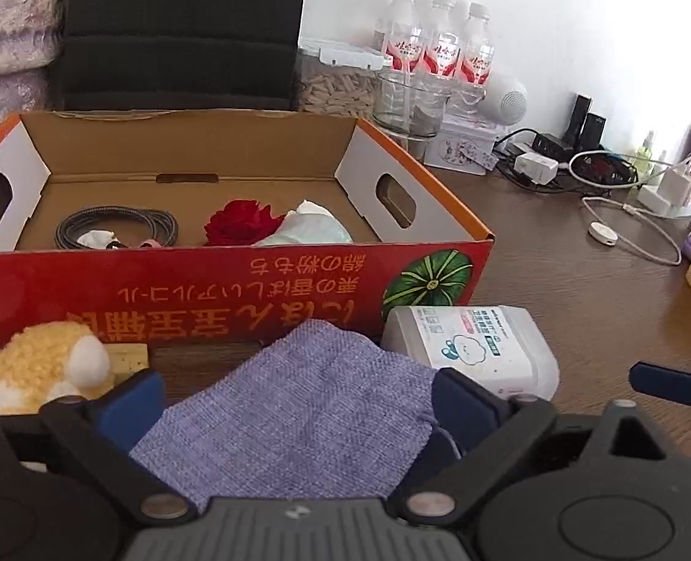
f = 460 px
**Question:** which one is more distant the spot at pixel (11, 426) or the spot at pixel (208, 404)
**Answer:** spot at pixel (208, 404)

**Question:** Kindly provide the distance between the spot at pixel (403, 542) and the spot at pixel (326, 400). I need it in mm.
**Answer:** 137

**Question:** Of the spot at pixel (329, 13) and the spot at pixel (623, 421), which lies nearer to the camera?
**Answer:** spot at pixel (623, 421)

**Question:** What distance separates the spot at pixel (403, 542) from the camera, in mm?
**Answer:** 53

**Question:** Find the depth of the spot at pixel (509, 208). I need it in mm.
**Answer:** 507

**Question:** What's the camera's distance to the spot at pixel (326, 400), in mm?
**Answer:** 188

